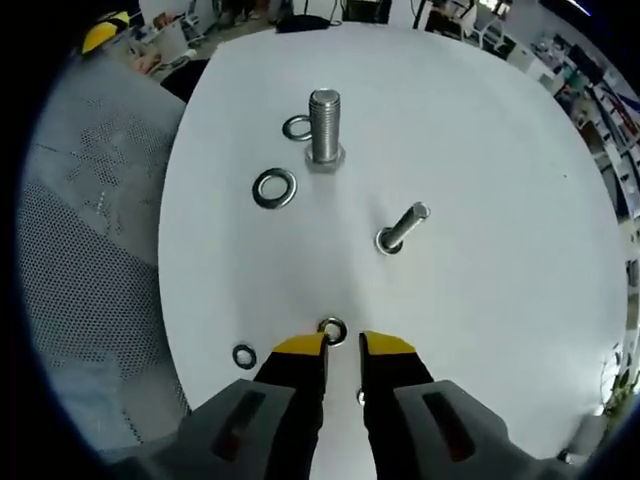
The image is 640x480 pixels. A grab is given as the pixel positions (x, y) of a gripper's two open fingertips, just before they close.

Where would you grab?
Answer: [[300, 129], [349, 133]]

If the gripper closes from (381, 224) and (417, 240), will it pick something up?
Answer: Yes

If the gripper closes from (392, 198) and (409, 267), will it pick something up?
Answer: Yes

